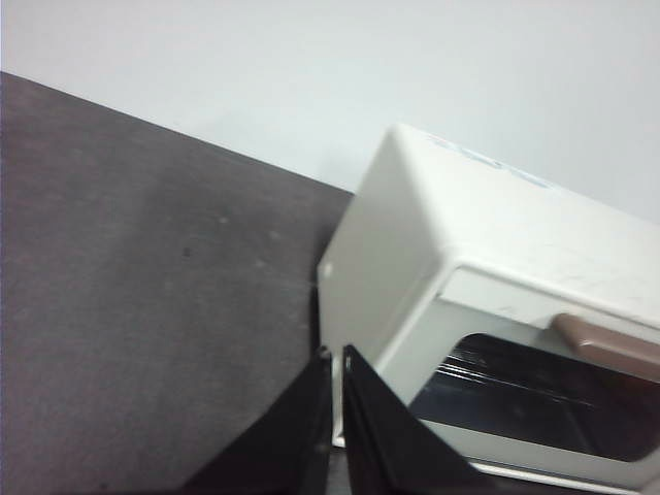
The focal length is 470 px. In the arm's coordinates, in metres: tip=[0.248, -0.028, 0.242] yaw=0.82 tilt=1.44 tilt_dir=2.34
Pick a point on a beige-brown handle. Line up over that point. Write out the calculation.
Beige-brown handle: at (603, 345)
Going straight down, the gripper lands: below the image
Error right in the image ≈ 0.165 m
Error up in the image ≈ 0.107 m
Image right, in the arm's axes = (cos(yaw), sin(yaw)) = (cos(0.82), sin(0.82)) = (0.682, 0.731)
Image up, in the arm's axes = (-sin(yaw), cos(yaw)) = (-0.731, 0.682)
Move = error right × image right + error up × image up = 0.165 × (0.682, 0.731) + 0.107 × (-0.731, 0.682) = (0.034, 0.194) m
Goal = tip + move = (0.248, -0.028) + (0.034, 0.194) = (0.282, 0.166) m
Length of the move = √(0.034² + 0.194²) = 0.197 m
Lined up before moving (within 0.02 m)? 0.197 ≥ 0.02, so no
